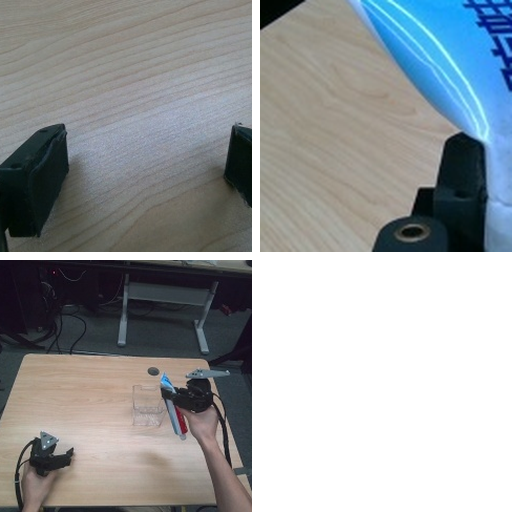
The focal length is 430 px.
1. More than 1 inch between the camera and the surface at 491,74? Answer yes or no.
Yes.
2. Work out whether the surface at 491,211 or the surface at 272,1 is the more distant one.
The surface at 272,1.
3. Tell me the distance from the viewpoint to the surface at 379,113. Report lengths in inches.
17.1 inches.
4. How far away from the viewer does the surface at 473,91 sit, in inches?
3.2 inches.
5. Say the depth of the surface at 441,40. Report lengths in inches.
3.3 inches.
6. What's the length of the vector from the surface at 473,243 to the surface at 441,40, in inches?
1.6 inches.
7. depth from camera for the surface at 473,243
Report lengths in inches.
3.1 inches.
